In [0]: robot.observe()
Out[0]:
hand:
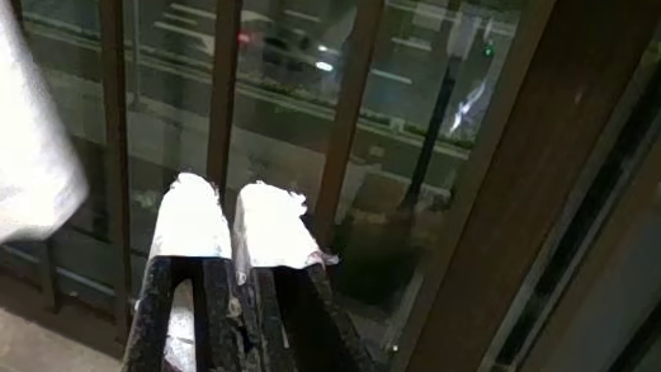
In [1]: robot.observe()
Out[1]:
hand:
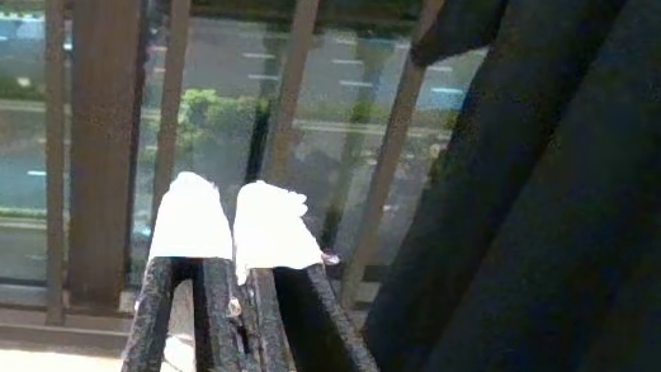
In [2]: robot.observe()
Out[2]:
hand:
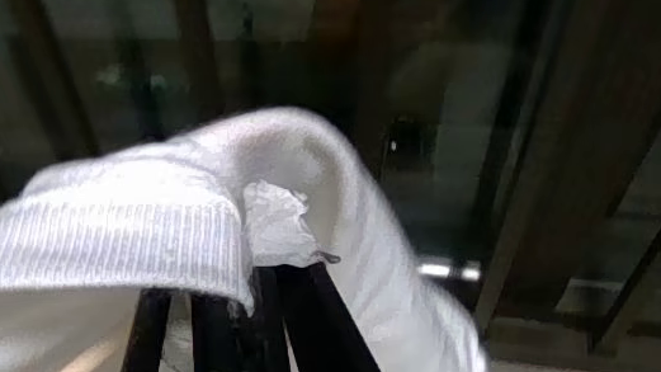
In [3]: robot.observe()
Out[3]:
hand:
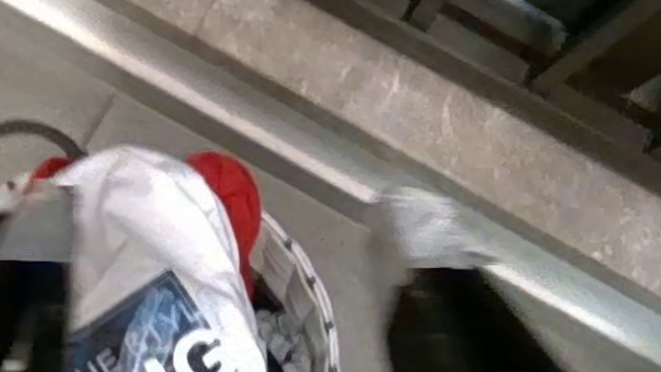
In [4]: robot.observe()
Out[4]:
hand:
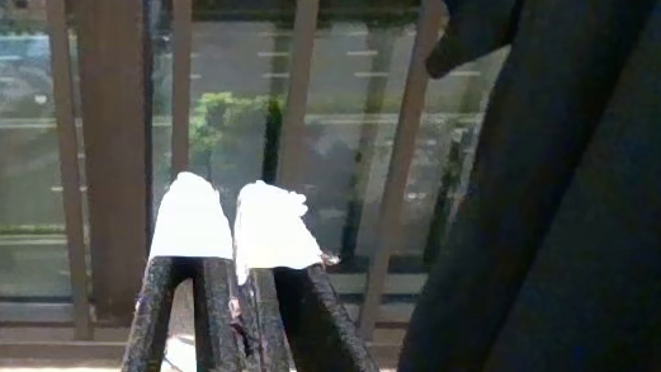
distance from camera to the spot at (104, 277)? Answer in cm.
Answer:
It's about 107.4 centimetres away.
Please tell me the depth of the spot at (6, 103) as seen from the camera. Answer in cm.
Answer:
92.2 centimetres, roughly.
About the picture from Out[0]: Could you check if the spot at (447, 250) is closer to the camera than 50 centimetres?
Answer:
No.
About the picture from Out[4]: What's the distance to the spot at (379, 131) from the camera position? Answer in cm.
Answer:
That's 100.7 centimetres.
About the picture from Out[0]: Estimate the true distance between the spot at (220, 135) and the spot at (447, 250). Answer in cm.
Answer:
I get 27.3 centimetres.
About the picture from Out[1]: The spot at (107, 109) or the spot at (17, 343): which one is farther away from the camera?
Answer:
The spot at (17, 343) sits farther back.
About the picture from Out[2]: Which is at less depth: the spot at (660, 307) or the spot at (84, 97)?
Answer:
I'd say the spot at (84, 97).
